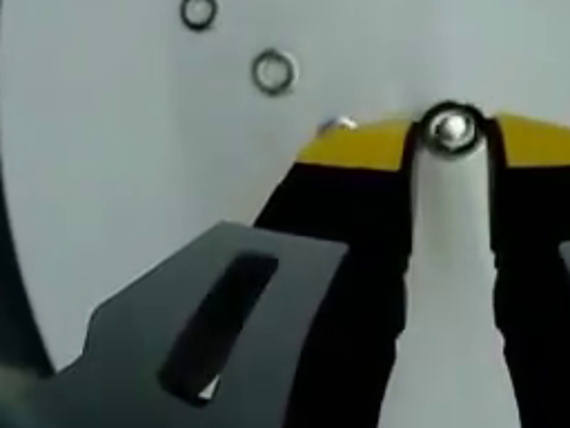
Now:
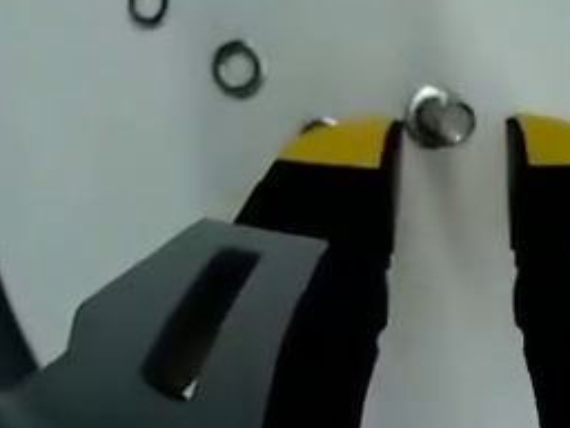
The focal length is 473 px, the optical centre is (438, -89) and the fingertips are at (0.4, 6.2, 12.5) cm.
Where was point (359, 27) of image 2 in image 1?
[378, 49]
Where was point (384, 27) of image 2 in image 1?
[399, 51]
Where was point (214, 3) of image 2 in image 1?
[257, 17]
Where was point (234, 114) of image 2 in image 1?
[267, 110]
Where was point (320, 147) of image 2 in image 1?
[338, 149]
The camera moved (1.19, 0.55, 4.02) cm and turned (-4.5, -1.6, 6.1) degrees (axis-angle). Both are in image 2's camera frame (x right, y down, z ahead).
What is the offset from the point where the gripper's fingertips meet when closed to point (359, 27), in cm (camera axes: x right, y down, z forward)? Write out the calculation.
In image 1: (378, 49)
Lens distortion: small
With the camera's turn undone = (378, 49) rotated by (4.5, 1.6, -6.1) degrees = (405, 14)
Shift in x = 405 - 359 = 46 px
Pixels from centre = 405 - 438 = -33 px
Depth = (focal length * move right - pixels from centre * move ahead) / shift = (473 * 1.19 - (-33) * 4.02) / 46 = (562.87 - (-132.66)) / 46 = 695.53 / 46 = 15.1 cm
Right of the camera = (x - centre x) * depth / focal length = (359 - 438) * 15.1 / 473 = -2.5 cm
Down from the camera = (y - centre y) * depth / focal length = (27 - (-89)) * 15.1 / 473 = 3.7 cm
Offset = (right, down, depth) - fingertips = (-2.5, 3.7, 15.1) - (0.4, 6.2, 12.5) = (-2.9, -2.5, 2.6) cm
Between the fingers? no
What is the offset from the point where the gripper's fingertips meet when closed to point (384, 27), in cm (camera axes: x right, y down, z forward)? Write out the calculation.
In image 1: (399, 51)
Lens distortion: small
With the camera's turn undone = (399, 51) rotated by (4.5, 1.6, -6.1) degrees = (426, 14)
Shift in x = 426 - 384 = 42 px
Pixels from centre = 426 - 438 = -12 px
Depth = (focal length * move right - pixels from centre * move ahead) / shift = (473 * 1.19 - (-12) * 4.02) / 42 = (562.87 - (-48.24)) / 42 = 611.11 / 42 = 14.6 cm
Right of the camera = (x - centre x) * depth / focal length = (384 - 438) * 14.6 / 473 = -1.7 cm
Down from the camera = (y - centre y) * depth / focal length = (27 - (-89)) * 14.6 / 473 = 3.6 cm
Offset = (right, down, depth) - fingertips = (-1.7, 3.6, 14.6) - (0.4, 6.2, 12.5) = (-2.1, -2.6, 2.1) cm
Between the fingers? no
